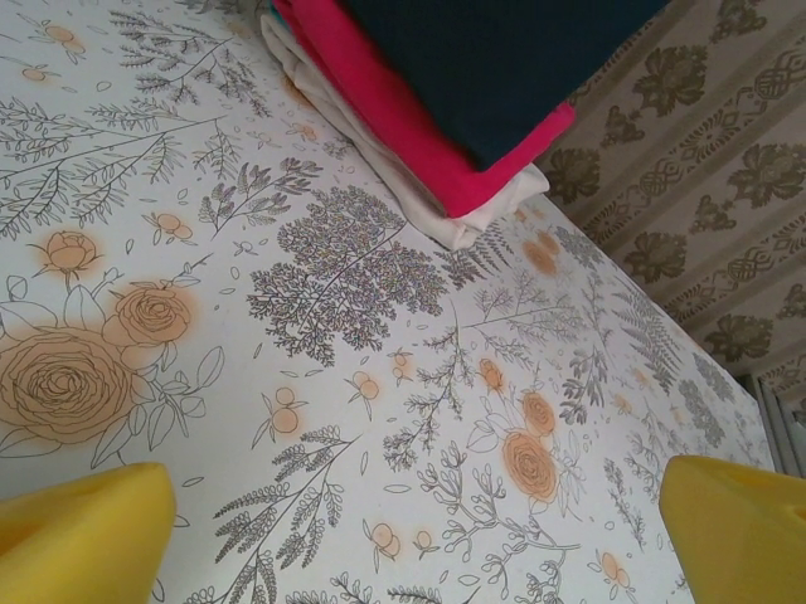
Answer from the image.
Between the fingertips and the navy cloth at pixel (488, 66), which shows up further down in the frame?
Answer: the fingertips
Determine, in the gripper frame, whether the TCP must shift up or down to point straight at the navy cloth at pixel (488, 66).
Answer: up
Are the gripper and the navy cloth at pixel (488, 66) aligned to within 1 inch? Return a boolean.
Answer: false
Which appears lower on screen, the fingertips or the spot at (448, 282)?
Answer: the fingertips
